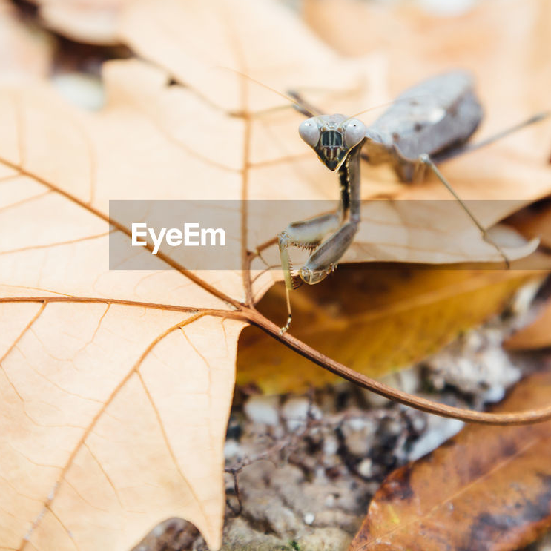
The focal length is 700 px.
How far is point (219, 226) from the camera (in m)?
0.07
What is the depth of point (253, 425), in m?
0.07
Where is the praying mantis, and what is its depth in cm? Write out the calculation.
Pixel: (397, 141)
Opposite edges: (281, 252), (472, 87)
Size in pixels = sqrt((472 - 281)**2 + (252 - 87)**2) = 252 px
Actual size ~ 2.7 cm
Depth = focal length * actual size / size in pixels = 700 * 2.7 / 252 = 7.5 cm
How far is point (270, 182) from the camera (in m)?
0.07
